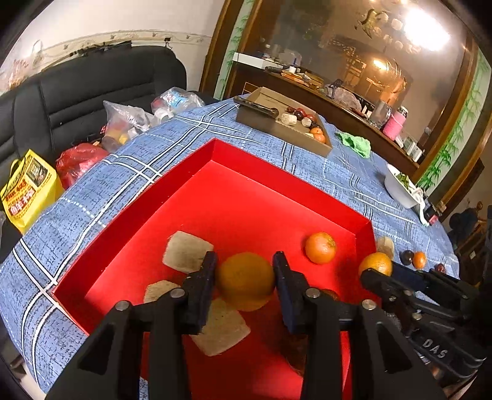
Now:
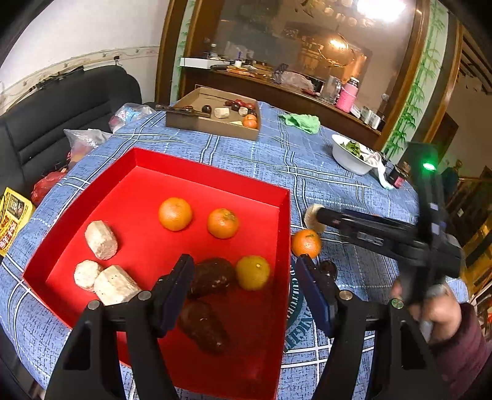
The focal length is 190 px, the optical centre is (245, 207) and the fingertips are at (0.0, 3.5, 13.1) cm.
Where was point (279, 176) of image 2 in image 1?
[353, 202]
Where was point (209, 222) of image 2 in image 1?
[310, 245]
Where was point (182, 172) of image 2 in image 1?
[268, 179]
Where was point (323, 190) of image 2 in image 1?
[385, 221]
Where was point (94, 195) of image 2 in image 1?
[168, 187]
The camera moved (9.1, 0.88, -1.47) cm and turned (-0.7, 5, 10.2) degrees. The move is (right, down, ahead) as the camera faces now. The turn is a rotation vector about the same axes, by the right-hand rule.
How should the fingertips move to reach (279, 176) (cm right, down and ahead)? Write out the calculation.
In image 1: (353, 202)
Lens distortion: too large to triangulate
Estimated depth ≈ 29.9 cm
Right of the camera = (x − centre x) × depth ÷ focal length = (279 − 245) × 29.9 ÷ 190 = 5.4 cm
Down from the camera = (y − centre y) × depth ÷ focal length = (176 − 207) × 29.9 ÷ 190 = -4.9 cm
From the fingertips = (right, down, depth) − fingertips = (5.4, -4.9, 29.9) − (0.0, 3.5, 13.1) = (5.4, -8.4, 16.8) cm
Between the fingers? no
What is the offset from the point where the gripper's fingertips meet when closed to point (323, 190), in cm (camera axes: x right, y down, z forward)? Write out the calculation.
In image 1: (385, 221)
Lens distortion: too large to triangulate
Estimated depth ≈ 30.7 cm
Right of the camera ≈ 13.5 cm
Down from the camera ≈ -3.0 cm
From the fingertips = (right, down, depth) − fingertips = (13.5, -3.0, 30.7) − (0.0, 3.5, 13.1) = (13.5, -6.5, 17.6) cm
Between the fingers? no
